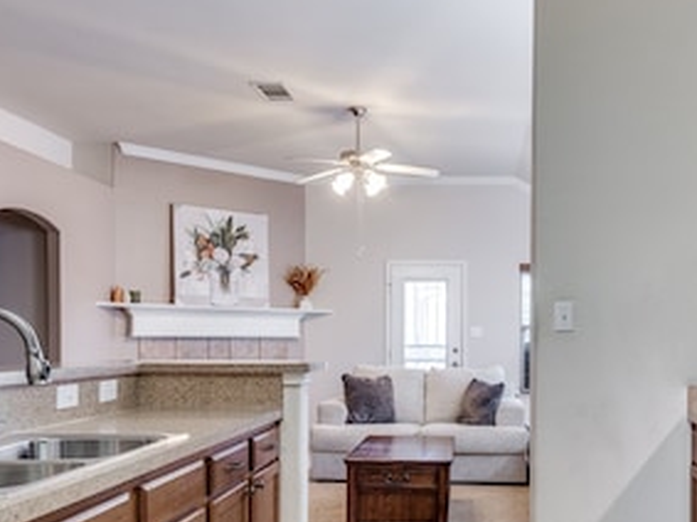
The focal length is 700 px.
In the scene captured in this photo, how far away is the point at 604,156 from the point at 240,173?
4.79 m

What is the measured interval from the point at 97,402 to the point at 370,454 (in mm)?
1767

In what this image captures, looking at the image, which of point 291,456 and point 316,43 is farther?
point 316,43

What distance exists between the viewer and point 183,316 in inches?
253

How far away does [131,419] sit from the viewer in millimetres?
2577

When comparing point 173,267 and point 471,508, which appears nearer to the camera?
point 471,508

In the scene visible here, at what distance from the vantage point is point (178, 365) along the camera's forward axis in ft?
9.78

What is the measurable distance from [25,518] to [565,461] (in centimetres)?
193

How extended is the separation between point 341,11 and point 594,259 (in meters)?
1.91

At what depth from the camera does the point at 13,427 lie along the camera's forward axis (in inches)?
87.5

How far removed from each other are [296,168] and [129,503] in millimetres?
5638

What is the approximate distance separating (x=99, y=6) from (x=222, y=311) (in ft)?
10.5

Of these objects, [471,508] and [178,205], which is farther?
[178,205]

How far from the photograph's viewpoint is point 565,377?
2593 mm

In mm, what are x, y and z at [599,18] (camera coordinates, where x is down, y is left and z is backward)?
(-947, -999, -2744)

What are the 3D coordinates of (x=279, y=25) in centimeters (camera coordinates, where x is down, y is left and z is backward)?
(-122, 33, -394)

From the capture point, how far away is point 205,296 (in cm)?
666

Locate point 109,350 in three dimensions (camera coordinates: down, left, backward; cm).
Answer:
(80, 199, -626)

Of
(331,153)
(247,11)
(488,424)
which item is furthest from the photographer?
(331,153)

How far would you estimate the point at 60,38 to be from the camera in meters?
4.28

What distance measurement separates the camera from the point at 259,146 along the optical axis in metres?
6.34

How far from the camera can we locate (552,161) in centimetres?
269

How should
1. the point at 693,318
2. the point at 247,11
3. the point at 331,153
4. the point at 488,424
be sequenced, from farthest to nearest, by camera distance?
the point at 331,153 > the point at 488,424 > the point at 247,11 > the point at 693,318
